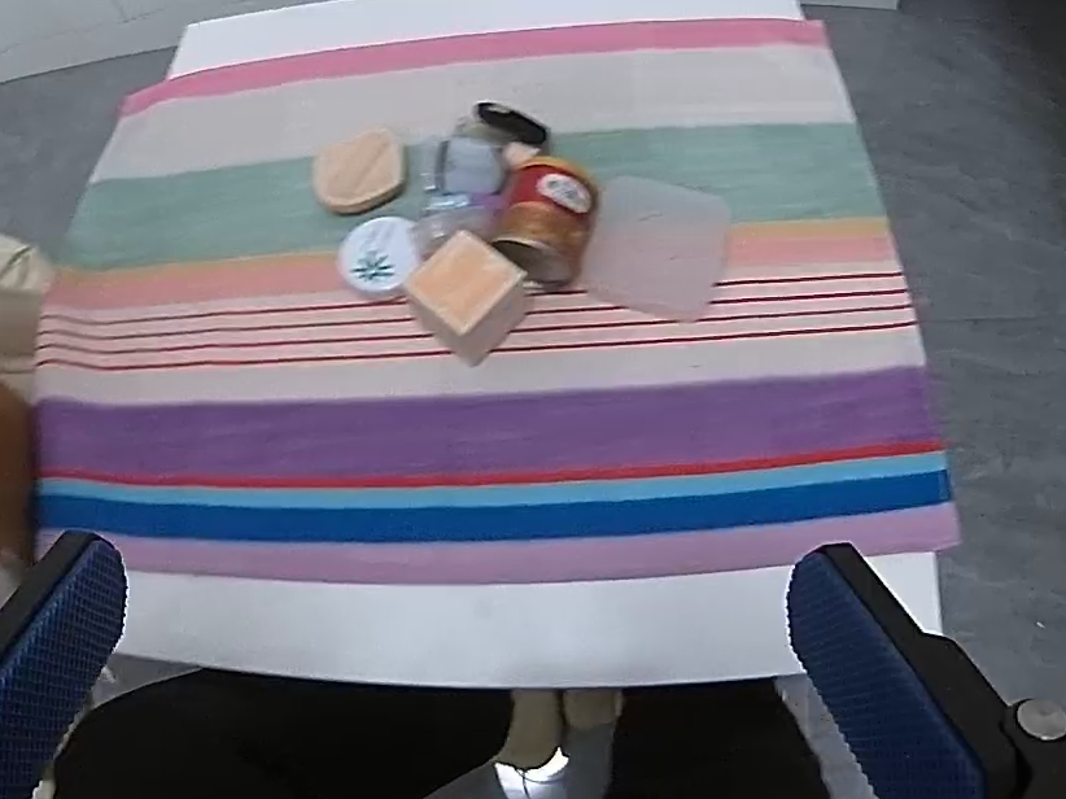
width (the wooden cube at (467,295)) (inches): 2.5
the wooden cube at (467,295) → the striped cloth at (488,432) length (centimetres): 8.0
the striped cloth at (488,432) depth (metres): 0.459
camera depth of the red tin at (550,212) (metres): 0.464
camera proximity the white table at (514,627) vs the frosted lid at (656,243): white table
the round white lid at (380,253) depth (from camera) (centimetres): 51.1
